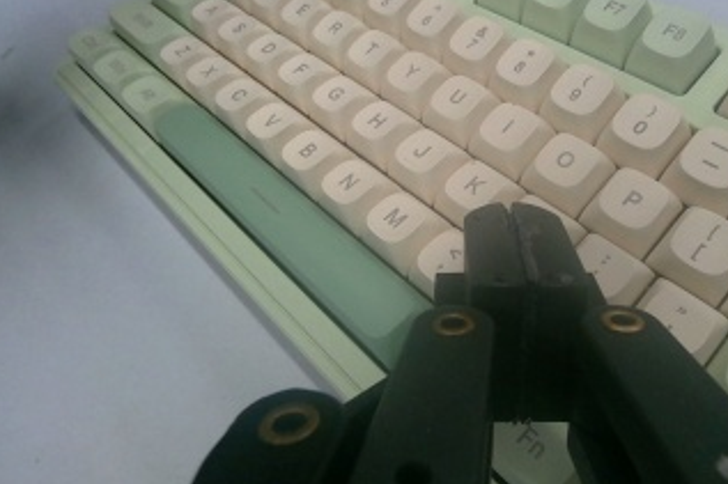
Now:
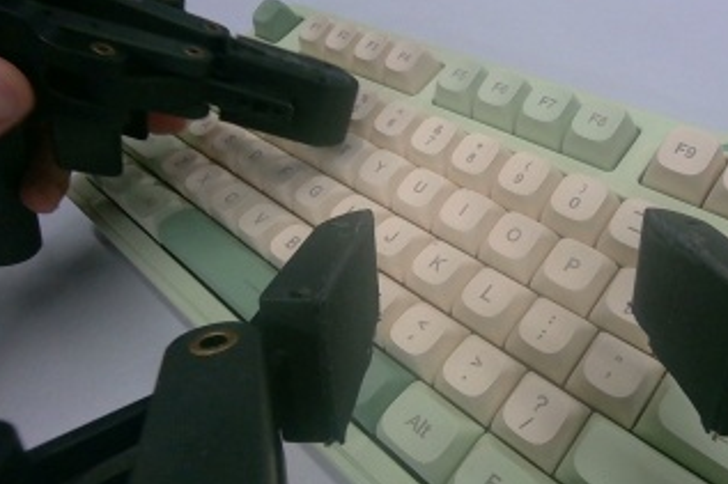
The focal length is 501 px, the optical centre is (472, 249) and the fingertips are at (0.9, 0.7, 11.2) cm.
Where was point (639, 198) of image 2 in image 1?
[717, 127]
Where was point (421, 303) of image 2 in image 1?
[453, 230]
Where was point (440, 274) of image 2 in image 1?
[477, 198]
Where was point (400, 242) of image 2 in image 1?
[432, 158]
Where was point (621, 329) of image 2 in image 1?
[685, 277]
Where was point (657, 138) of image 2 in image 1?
out of view
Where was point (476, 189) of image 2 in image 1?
[522, 104]
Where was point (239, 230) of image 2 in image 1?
[246, 132]
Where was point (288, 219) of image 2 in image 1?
[302, 123]
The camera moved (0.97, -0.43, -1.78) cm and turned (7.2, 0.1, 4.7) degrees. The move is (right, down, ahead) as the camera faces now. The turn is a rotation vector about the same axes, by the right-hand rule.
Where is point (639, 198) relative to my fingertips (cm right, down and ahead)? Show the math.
Same point in image 1: (717, 127)
Lens distortion: small
Without the rotation = (717, 127) rotated by (-7.2, -0.1, -4.7) degrees = (702, 173)
Shift in x = 702 - 639 = 63 px
Pixels from centre = 702 - 472 = 230 px
Depth = (focal length * move right - pixels from centre * move ahead) / shift = (501 * 0.97 - 230 * (-1.78)) / 63 = (485.97 - (-409.4)) / 63 = 895.37 / 63 = 14.2 cm
Right of the camera = (x - centre x) * depth / focal length = (639 - 472) * 14.2 / 501 = 4.7 cm
Down from the camera = (y - centre y) * depth / focal length = (198 - 249) * 14.2 / 501 = -1.4 cm
Offset = (right, down, depth) - fingertips = (4.7, -1.4, 14.2) - (0.9, 0.7, 11.2) = (3.8, -2.1, 3.0) cm
If I closed now, would that point be between the fingertips? no
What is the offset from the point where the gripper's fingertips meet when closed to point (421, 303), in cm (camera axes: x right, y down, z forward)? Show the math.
Same point in image 1: (453, 230)
Lens distortion: small
Without the rotation = (453, 230) rotated by (-7.2, -0.1, -4.7) degrees = (453, 295)
Shift in x = 453 - 421 = 32 px
Pixels from centre = 453 - 472 = -19 px
Depth = (focal length * move right - pixels from centre * move ahead) / shift = (501 * 0.97 - (-19) * (-1.78)) / 32 = (485.97 - 33.82) / 32 = 452.15 / 32 = 14.1 cm
Right of the camera = (x - centre x) * depth / focal length = (421 - 472) * 14.1 / 501 = -1.4 cm
Down from the camera = (y - centre y) * depth / focal length = (303 - 249) * 14.1 / 501 = 1.5 cm
Offset = (right, down, depth) - fingertips = (-1.4, 1.5, 14.1) - (0.9, 0.7, 11.2) = (-2.3, 0.8, 2.9) cm
If I closed now, would that point be between the fingertips? no
